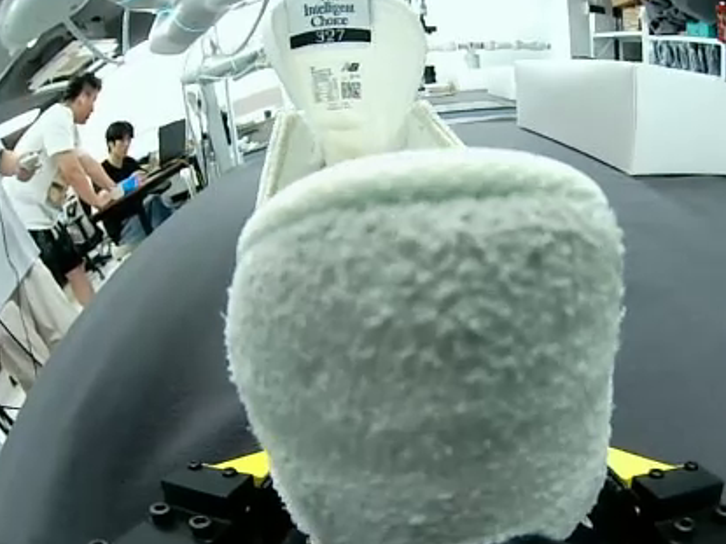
Of the surface at (209, 154) and the surface at (373, 420), the one farther from the camera is the surface at (209, 154).
Of the surface at (695, 389) and the surface at (494, 137), the one farther from the camera is the surface at (494, 137).
Of the surface at (718, 179) and the surface at (553, 11), the one farther from the camera is the surface at (553, 11).
